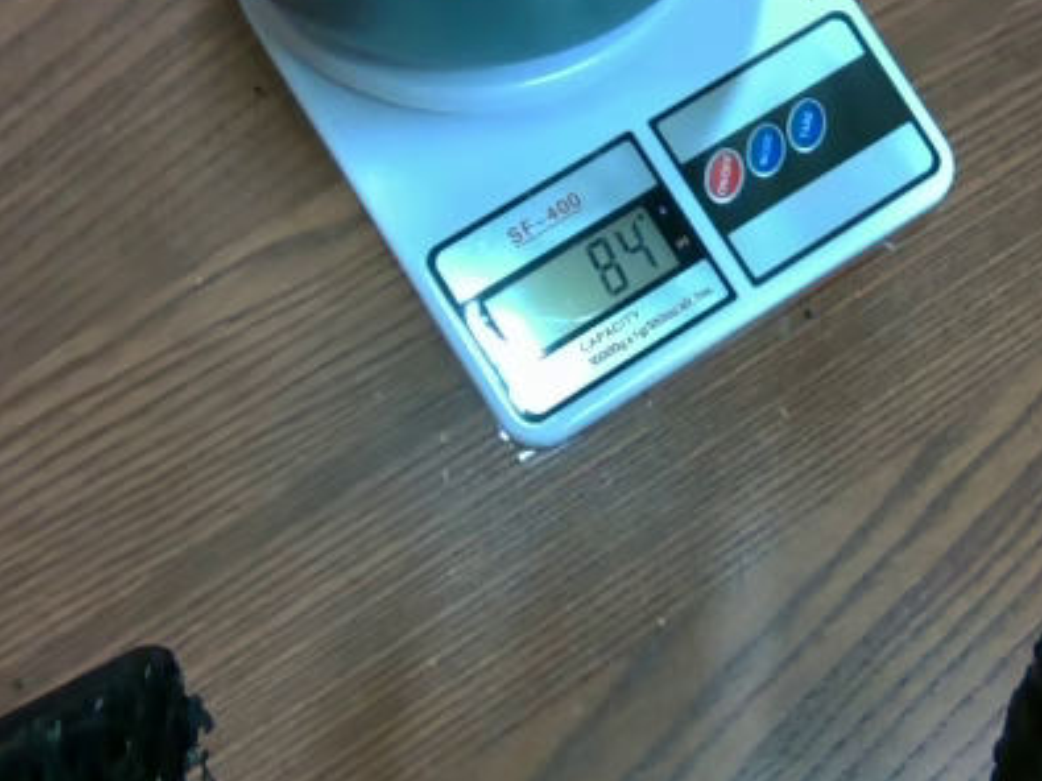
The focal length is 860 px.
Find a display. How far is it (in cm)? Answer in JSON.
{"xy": [618, 259], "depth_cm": 23.5}
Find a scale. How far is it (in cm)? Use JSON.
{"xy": [618, 191], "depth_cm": 23.6}
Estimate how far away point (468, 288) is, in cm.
23.1
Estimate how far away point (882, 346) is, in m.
0.250
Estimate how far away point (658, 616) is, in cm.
23.5
